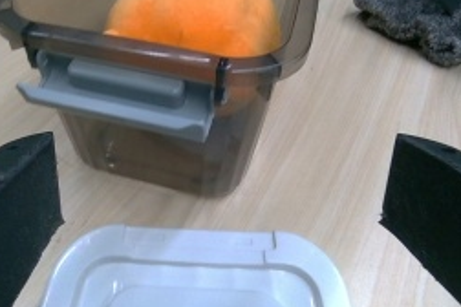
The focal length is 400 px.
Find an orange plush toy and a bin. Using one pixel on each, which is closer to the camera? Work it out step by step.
Orange plush toy: at (196, 6), depth ≈ 25.2 cm
Bin: at (161, 105), depth ≈ 18.8 cm
Compare the depths: 18.8 < 25.2
Closer to the camera: bin
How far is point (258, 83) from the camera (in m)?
0.17
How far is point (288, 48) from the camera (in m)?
0.18
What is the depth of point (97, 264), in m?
0.23
